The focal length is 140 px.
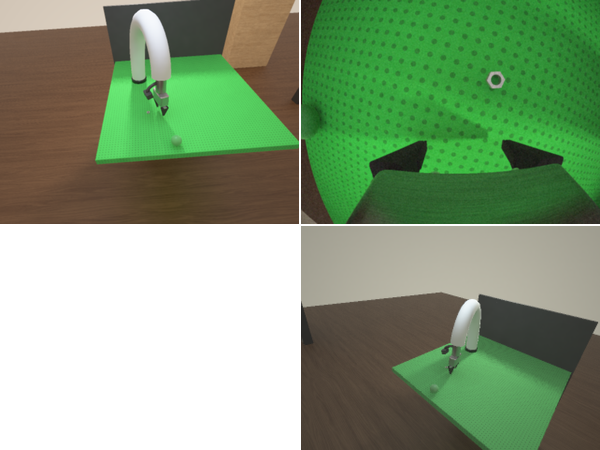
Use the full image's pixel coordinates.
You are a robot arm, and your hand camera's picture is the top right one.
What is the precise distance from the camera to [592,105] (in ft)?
0.362

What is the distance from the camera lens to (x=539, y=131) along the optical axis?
0.120 metres

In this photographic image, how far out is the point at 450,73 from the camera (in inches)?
4.41

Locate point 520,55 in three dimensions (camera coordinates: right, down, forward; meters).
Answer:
(0.060, -0.048, 0.105)

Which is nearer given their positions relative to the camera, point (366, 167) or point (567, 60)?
point (567, 60)

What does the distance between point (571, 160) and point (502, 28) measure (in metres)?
0.172

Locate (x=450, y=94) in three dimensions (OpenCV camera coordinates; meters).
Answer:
(0.000, -0.014, 0.116)

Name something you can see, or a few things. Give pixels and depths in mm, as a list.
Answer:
- ball (305, 121): 97 mm
- nut (500, 81): 108 mm

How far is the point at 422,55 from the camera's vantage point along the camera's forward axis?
0.109m

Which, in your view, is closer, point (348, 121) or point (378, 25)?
point (378, 25)

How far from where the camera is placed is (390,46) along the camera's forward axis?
108 millimetres

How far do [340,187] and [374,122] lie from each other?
0.149 meters

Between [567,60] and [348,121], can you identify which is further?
[348,121]

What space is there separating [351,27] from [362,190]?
0.662 feet

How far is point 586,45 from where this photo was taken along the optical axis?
95 mm

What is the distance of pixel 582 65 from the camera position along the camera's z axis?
0.332ft

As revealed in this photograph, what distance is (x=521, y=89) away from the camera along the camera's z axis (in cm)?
11.2

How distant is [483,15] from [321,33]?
184 millimetres
